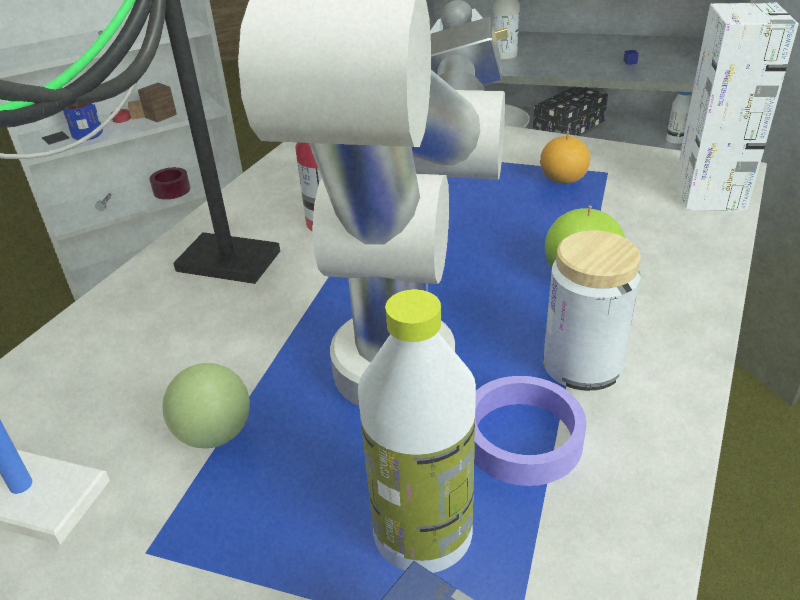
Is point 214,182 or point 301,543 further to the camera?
point 214,182

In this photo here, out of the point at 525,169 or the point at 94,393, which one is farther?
the point at 525,169

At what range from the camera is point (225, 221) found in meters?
0.768

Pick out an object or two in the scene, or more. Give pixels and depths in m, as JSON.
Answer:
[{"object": "ball", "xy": [206, 405], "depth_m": 0.551}, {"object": "jar", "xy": [591, 309], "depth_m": 0.564}]

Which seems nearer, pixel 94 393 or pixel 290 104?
pixel 290 104

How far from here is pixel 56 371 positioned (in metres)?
0.674

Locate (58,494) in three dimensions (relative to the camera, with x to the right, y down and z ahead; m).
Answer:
(-0.251, 0.143, 0.542)

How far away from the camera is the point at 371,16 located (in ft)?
1.224

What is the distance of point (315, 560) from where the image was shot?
0.505 m

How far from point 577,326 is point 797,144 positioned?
1149 mm

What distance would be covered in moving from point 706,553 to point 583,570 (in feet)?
3.464

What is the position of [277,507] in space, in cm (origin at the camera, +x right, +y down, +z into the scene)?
(-9.0, 15.2, 54.2)

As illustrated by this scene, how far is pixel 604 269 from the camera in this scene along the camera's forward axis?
21.69 inches

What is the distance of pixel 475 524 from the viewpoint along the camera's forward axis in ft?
1.714

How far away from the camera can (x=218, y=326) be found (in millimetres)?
716

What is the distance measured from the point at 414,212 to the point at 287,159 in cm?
52.6

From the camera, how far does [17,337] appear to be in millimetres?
2013

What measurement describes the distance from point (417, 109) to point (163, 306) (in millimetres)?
435
